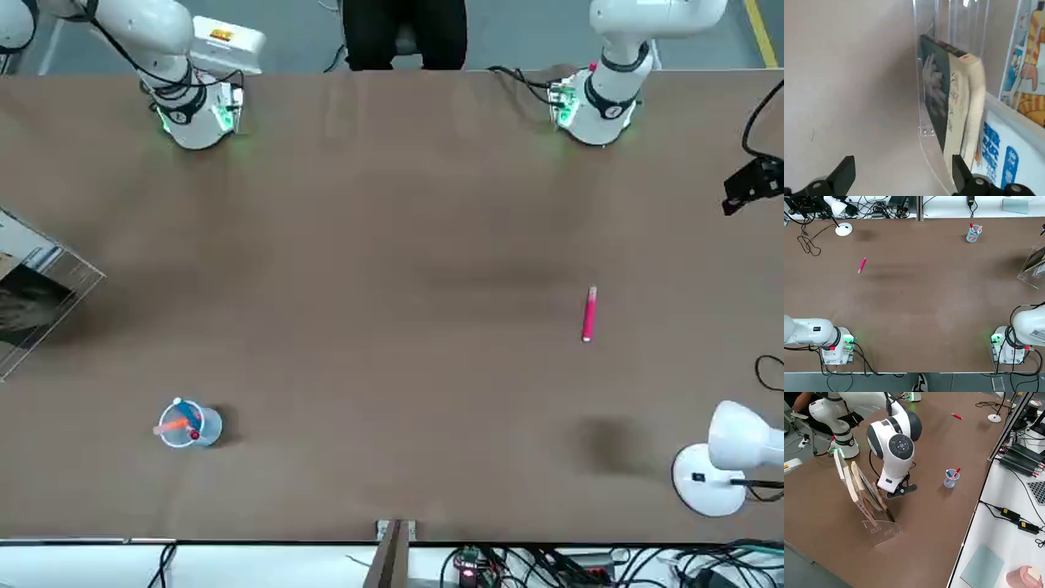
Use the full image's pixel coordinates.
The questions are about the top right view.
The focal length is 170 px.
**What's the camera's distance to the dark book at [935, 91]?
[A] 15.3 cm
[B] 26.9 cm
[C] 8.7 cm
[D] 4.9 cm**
[B] 26.9 cm

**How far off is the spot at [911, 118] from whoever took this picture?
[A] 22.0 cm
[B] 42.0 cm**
[B] 42.0 cm

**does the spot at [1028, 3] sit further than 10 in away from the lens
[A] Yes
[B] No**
[B] No

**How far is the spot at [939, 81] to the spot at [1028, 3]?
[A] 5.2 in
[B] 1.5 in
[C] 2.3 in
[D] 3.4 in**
[A] 5.2 in

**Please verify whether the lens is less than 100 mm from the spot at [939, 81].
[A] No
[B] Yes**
[A] No

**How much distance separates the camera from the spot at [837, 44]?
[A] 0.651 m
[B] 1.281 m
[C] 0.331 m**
[C] 0.331 m

